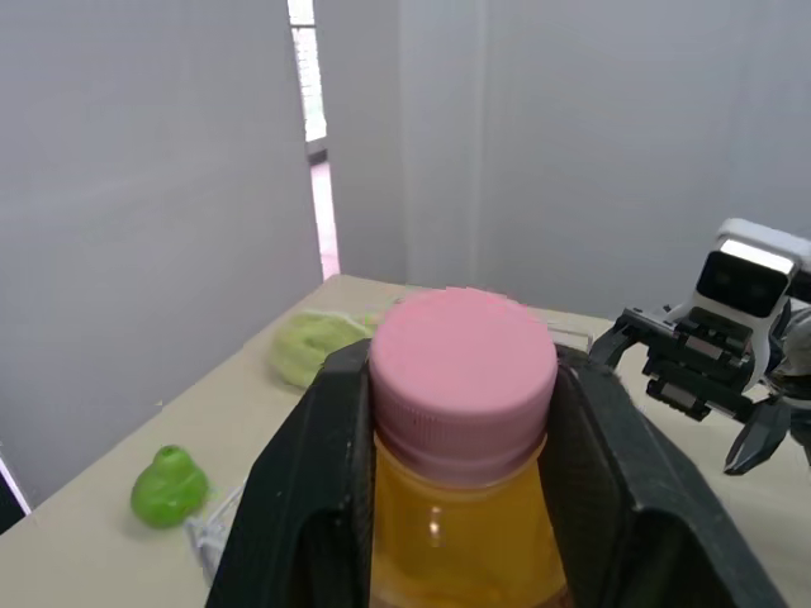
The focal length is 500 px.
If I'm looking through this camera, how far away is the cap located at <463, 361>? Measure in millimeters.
Close to 80 mm.

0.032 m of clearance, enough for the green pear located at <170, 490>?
No

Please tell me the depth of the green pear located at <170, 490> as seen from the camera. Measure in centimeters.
Its depth is about 46.7 cm.

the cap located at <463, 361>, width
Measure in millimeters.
roughly 28 mm

